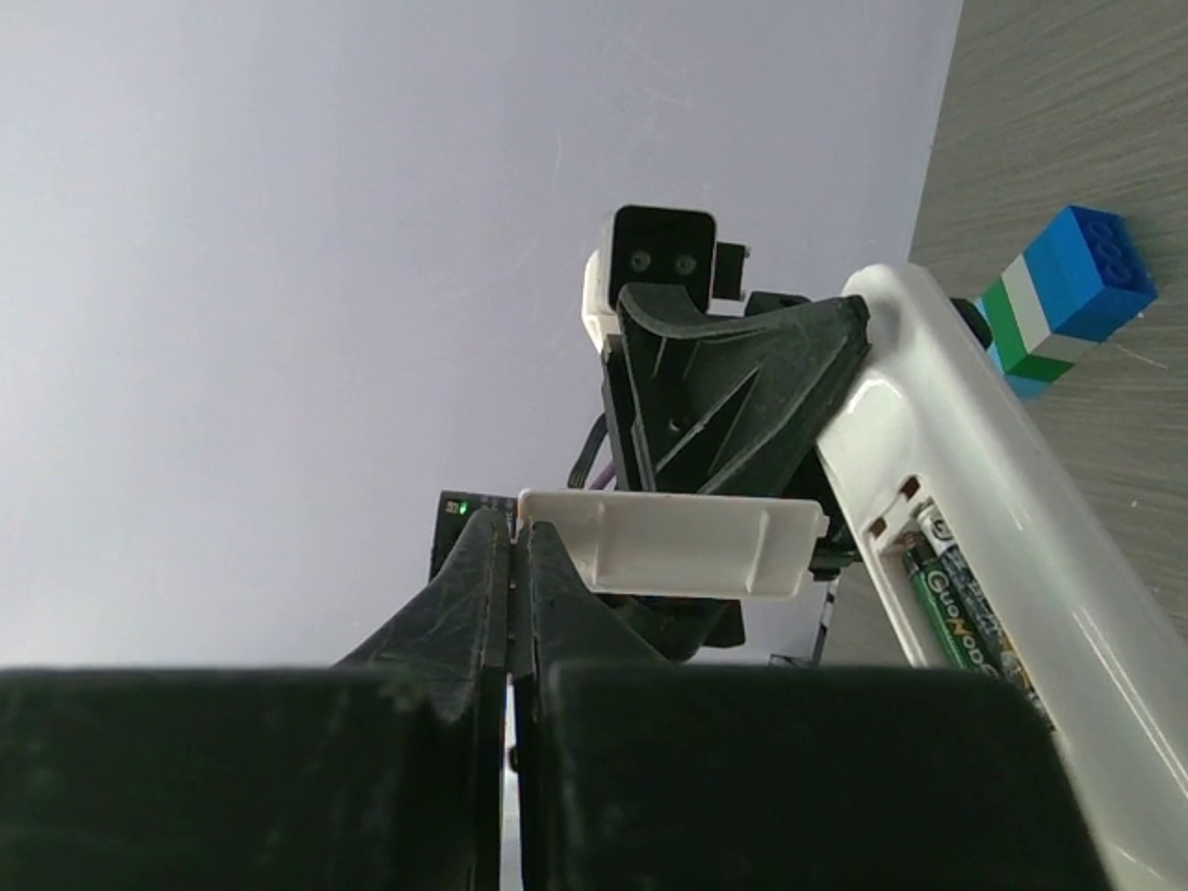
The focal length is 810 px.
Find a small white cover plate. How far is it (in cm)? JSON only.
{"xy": [669, 542], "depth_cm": 14.3}
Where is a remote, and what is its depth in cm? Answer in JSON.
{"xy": [1021, 539], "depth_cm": 13.4}
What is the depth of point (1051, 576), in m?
0.129
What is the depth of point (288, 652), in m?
0.735
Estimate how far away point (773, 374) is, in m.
0.194
